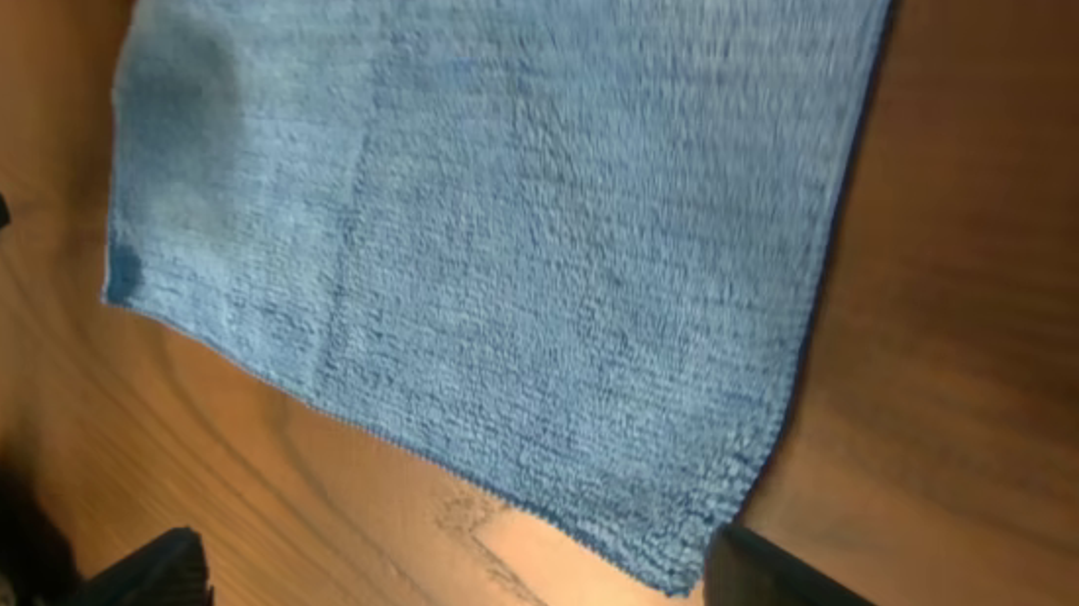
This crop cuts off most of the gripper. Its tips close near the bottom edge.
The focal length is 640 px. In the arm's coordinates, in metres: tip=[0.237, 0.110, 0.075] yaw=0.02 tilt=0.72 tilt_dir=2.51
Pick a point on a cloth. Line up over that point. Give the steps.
Cloth: at (473, 202)
Spot straight below the gripper: (639, 476)
Error right in the picture ≈ -0.053 m
Error up in the picture ≈ 0.077 m
Picture right, in the arm's axes = (cos(yaw), sin(yaw)) = (cos(0.02), sin(0.02)) = (1.000, 0.020)
Picture up, in the arm's axes = (-sin(yaw), cos(yaw)) = (-0.020, 1.000)
Move = error right × picture right + error up × picture up = -0.053 × (1.000, 0.020) + 0.077 × (-0.020, 1.000) = (-0.055, 0.076) m
New position = tip + move = (0.237, 0.110) + (-0.055, 0.076) = (0.182, 0.186) m
Distance to move = √((-0.055)² + 0.076²) = 0.094 m
Lined up to begin with (within 0.02 m)? 0.094 ≥ 0.02, so no
